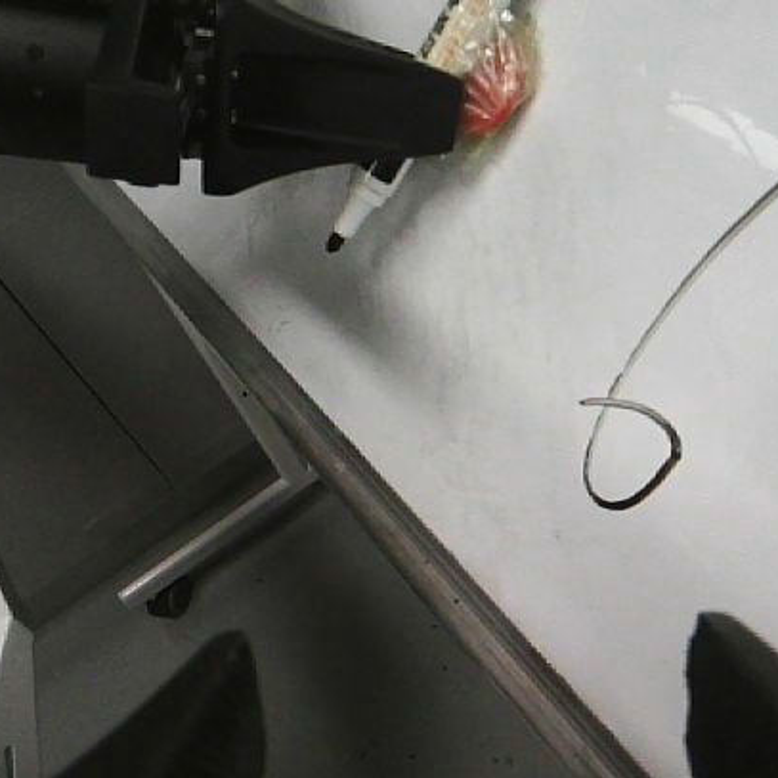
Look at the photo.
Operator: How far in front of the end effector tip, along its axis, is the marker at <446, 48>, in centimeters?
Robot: Approx. 19.9 cm.
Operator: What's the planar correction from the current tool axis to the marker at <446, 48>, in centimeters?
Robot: 0.5 cm to the left, 8.1 cm up.
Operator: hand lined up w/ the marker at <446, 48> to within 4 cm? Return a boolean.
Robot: False
